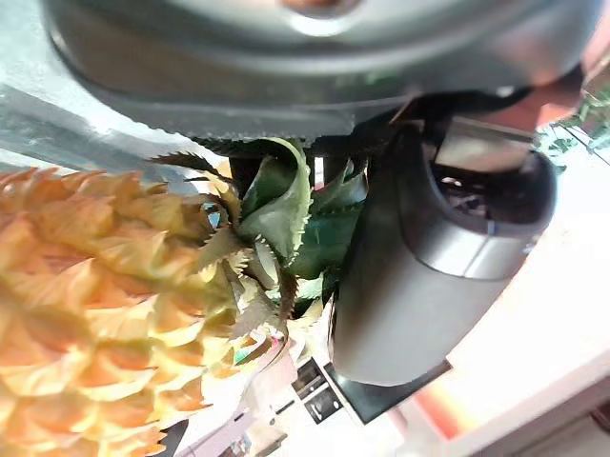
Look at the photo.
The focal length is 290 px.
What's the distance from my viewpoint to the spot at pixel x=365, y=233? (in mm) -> 62 millimeters
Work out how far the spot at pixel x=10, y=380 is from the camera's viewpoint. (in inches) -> 3 inches
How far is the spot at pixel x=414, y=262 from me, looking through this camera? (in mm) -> 53 millimeters
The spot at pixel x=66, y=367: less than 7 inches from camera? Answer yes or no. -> Yes
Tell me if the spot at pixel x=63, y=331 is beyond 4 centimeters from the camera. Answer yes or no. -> Yes
